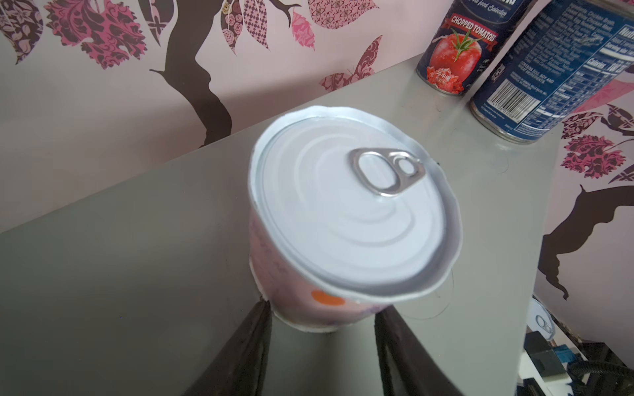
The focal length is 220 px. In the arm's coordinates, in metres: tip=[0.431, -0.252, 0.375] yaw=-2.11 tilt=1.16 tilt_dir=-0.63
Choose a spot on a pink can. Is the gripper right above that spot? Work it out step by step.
Pink can: at (353, 219)
Going straight down, the gripper lands at: (314, 322)
Error right in the picture ≈ 0.004 m
Error up in the picture ≈ 0.021 m
Picture right, in the arm's axes = (cos(yaw), sin(yaw)) = (cos(-2.11), sin(-2.11)) = (-0.513, -0.858)
Picture up, in the arm's axes = (-sin(yaw), cos(yaw)) = (0.858, -0.513)
Move = error right × picture right + error up × picture up = 0.004 × (-0.513, -0.858) + 0.021 × (0.858, -0.513) = (0.016, -0.014) m
Target = tip + move = (0.431, -0.252) + (0.016, -0.014) = (0.447, -0.266) m
Distance to move = √(0.016² + (-0.014)²) = 0.021 m
Lined up (within 0.02 m)? 0.021 ≥ 0.02, so no
